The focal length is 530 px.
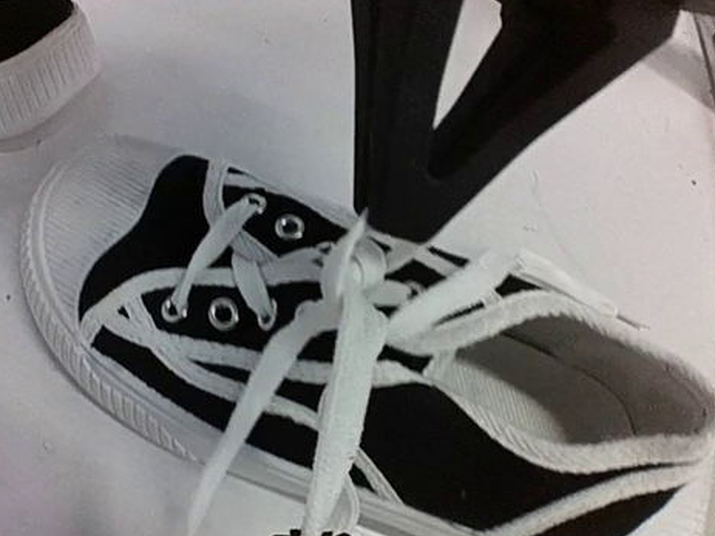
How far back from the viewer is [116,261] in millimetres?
152

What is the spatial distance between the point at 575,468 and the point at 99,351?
0.136 metres

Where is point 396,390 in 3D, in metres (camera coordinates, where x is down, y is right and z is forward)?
(0.031, 0.010, 0.129)

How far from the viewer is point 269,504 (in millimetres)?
164

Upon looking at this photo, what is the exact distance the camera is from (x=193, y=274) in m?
0.146

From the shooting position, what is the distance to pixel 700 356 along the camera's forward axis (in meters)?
0.234

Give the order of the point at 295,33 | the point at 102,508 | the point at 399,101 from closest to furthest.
the point at 399,101, the point at 102,508, the point at 295,33

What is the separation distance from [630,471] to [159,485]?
5.74 inches

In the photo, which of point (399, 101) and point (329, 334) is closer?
point (399, 101)

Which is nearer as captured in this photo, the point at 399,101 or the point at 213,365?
the point at 399,101

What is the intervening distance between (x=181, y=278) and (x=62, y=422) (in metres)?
0.074

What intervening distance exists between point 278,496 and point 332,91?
7.64 inches

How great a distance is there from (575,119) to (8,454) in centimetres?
33.5

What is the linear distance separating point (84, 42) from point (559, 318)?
0.224 m

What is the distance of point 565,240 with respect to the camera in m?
0.247

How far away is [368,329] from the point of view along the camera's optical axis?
103mm

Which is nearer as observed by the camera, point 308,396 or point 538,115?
point 538,115

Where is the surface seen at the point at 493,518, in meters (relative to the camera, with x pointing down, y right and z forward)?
(0.066, 0.037, 0.126)

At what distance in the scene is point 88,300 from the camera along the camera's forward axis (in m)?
0.145

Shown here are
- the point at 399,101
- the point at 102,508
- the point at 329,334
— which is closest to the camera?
the point at 399,101

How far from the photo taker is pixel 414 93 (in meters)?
0.091

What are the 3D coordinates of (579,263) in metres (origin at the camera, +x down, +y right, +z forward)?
(-0.003, 0.109, 0.242)

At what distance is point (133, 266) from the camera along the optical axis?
0.152 metres
